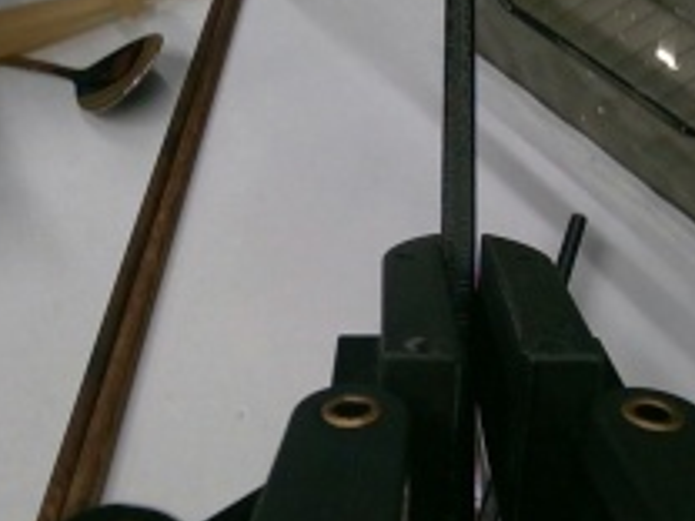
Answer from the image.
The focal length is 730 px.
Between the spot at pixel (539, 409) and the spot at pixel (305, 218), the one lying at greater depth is the spot at pixel (305, 218).
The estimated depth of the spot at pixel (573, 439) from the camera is 7.1 centimetres.
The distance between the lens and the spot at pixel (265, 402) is 19.6 centimetres.
